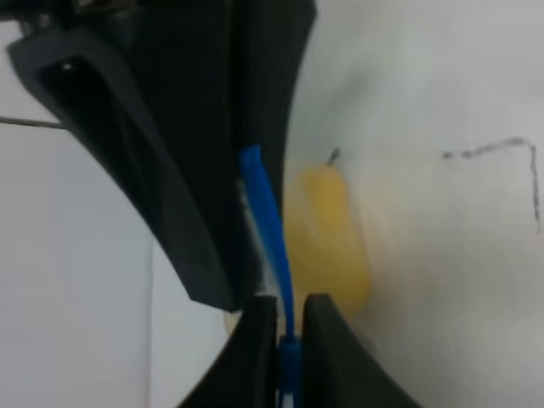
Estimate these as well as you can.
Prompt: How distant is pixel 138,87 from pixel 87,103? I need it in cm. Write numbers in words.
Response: Three centimetres

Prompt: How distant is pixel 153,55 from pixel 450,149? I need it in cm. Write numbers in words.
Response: Eighteen centimetres

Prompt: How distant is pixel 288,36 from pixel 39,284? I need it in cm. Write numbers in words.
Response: Forty-six centimetres

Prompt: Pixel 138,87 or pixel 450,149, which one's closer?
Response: Pixel 138,87

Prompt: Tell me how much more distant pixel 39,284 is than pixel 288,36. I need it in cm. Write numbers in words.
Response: Thirty-eight centimetres

